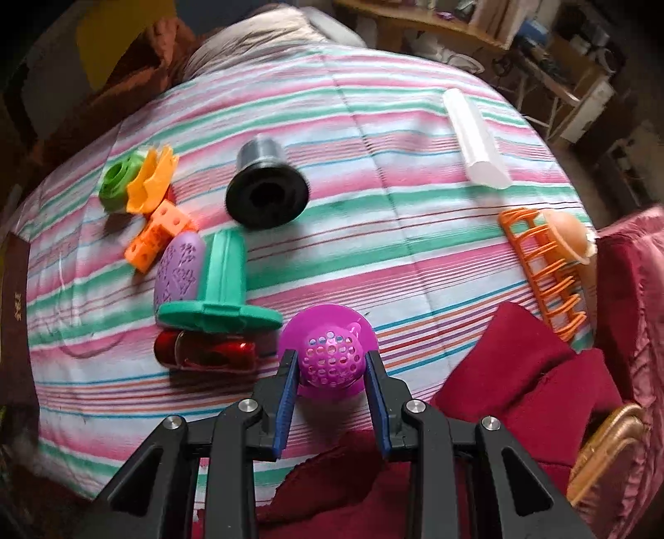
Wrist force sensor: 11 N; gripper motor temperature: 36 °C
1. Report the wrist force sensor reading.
The wrist force sensor reads 11 N.
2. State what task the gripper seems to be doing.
It seems to be reaching for or grasping the magenta object with holes in it.
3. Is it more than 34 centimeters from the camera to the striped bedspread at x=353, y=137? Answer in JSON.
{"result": false}
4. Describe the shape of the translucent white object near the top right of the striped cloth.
A long cylinder
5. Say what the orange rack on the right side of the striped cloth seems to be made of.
It seems to be made of plastic.
